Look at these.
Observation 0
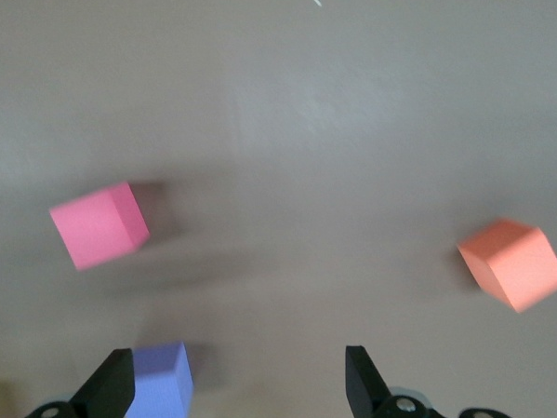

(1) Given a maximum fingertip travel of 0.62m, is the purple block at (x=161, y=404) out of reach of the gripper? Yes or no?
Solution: No
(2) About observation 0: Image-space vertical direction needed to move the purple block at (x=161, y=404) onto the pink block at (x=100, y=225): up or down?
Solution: up
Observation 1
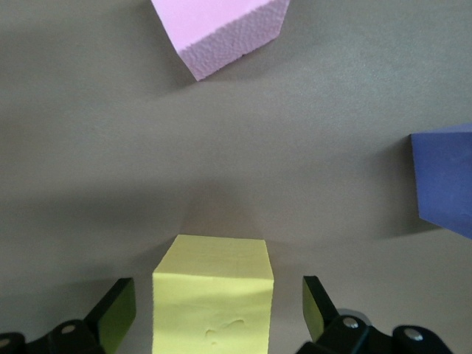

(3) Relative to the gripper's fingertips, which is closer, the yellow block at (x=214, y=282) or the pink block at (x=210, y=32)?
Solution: yellow block
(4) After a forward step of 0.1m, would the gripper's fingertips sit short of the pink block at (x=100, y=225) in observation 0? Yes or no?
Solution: Yes
